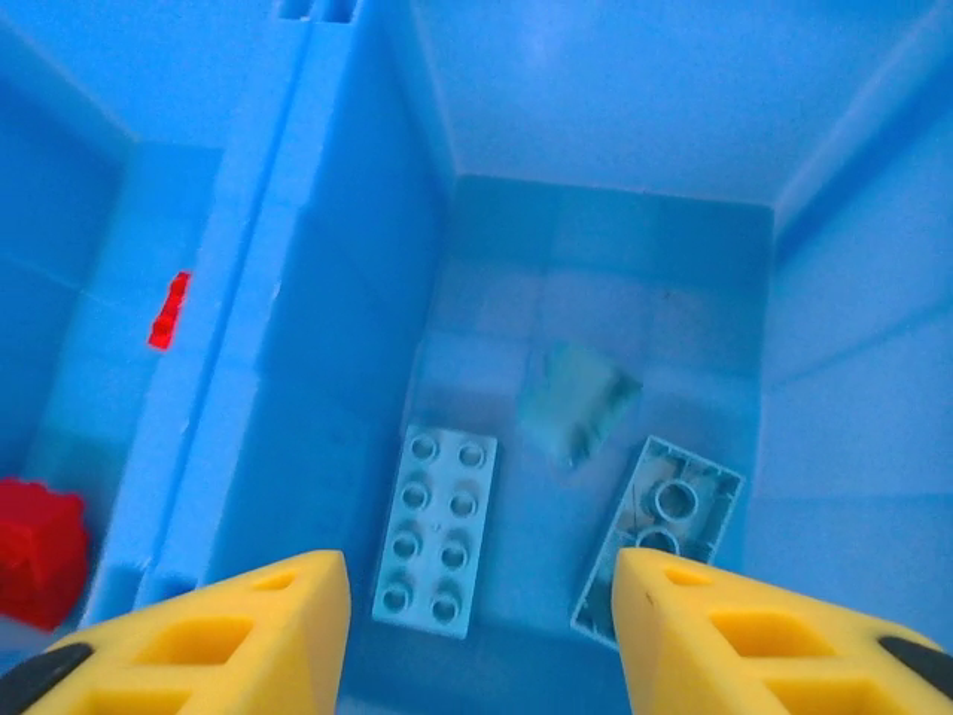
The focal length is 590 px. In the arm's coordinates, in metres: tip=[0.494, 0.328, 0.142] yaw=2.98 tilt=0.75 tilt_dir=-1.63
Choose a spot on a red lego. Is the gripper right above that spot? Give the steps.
Red lego: at (45, 542)
Spot straight below the gripper: (510, 555)
Error right in the picture: about -0.163 m
Error up in the picture: about 0.004 m
Picture right, in the arm's axes = (cos(yaw), sin(yaw)) = (cos(2.98), sin(2.98)) = (-0.987, 0.161)
Picture up, in the arm's axes = (-sin(yaw), cos(yaw)) = (-0.161, -0.987)
Move = error right * picture right + error up * picture up = -0.163 * (-0.987, 0.161) + 0.004 * (-0.161, -0.987) = (0.160, -0.030) m
Target = tip + move = (0.494, 0.328) + (0.160, -0.030) = (0.654, 0.298) m
Length of the move = sqrt(0.160^2 + (-0.030)^2) = 0.163 m
Lined up (within 0.02 m)? 0.163 >= 0.02, so no
